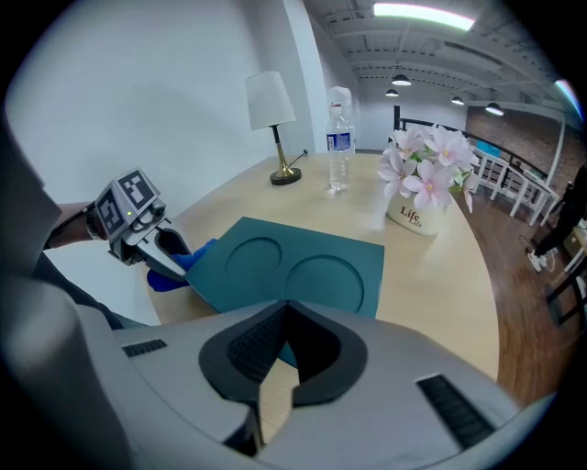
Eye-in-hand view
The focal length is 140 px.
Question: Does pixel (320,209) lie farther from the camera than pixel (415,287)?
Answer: yep

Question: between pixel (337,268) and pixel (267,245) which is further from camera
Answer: pixel (267,245)

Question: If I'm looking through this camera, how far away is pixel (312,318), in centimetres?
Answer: 7.1

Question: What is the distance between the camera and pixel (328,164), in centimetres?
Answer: 59.5

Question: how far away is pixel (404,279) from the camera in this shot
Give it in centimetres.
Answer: 17.5

